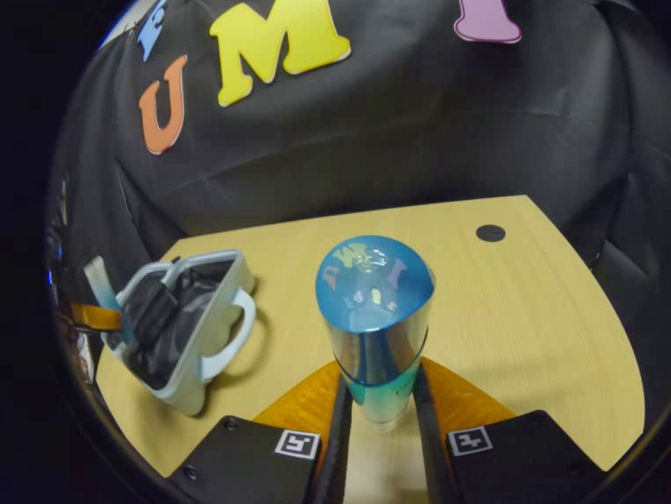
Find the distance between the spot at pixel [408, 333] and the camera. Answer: 0.076 metres
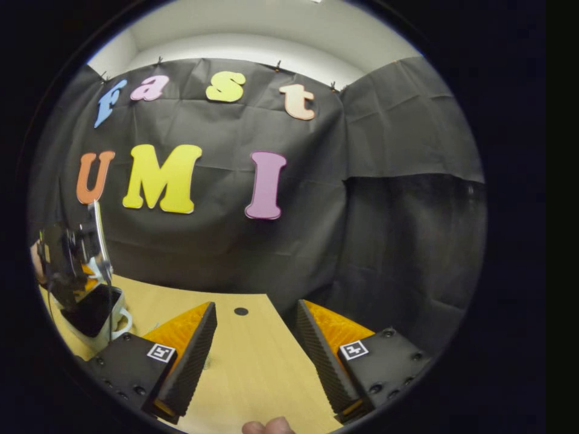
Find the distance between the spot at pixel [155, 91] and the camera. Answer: 0.602 metres
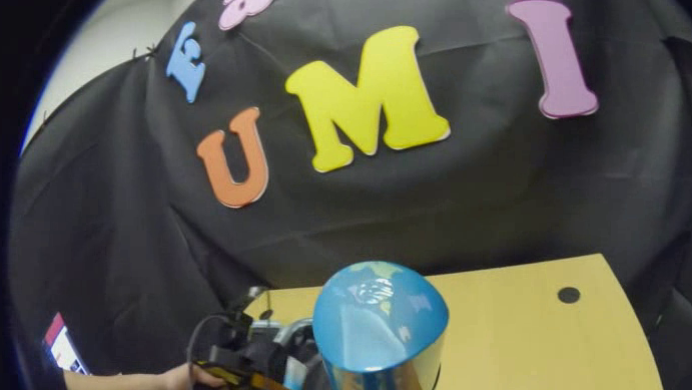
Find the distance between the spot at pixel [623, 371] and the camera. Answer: 0.273 metres
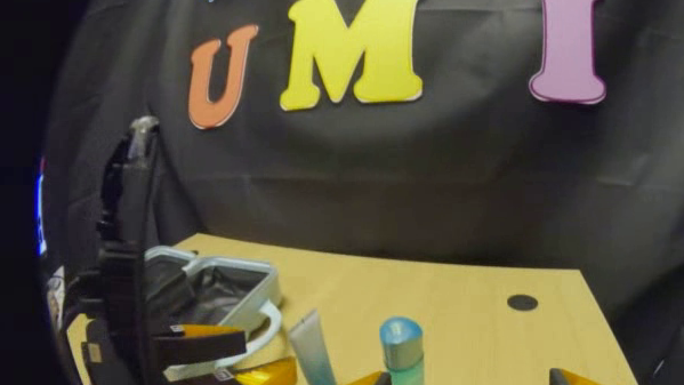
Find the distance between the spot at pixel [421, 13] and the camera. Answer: 0.671 metres
